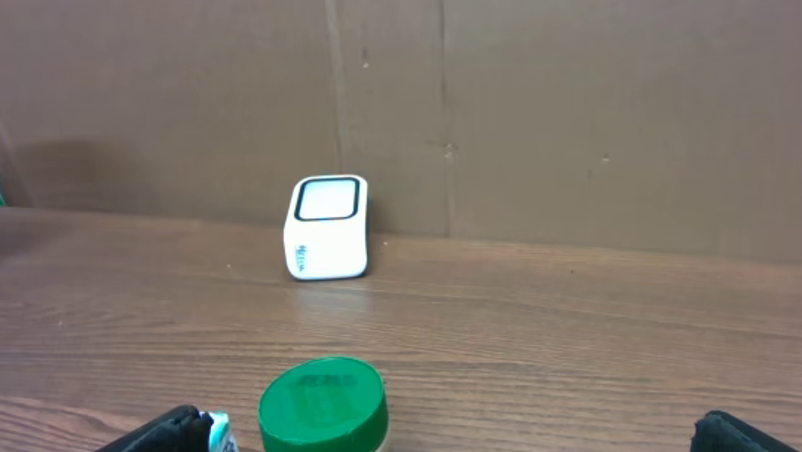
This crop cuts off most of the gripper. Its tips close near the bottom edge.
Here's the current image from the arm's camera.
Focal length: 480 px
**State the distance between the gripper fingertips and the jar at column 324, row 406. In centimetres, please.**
Roughly 17.3 centimetres

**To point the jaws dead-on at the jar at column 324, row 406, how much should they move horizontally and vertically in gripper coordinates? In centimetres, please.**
Left: 7.2 centimetres and down: 10.1 centimetres

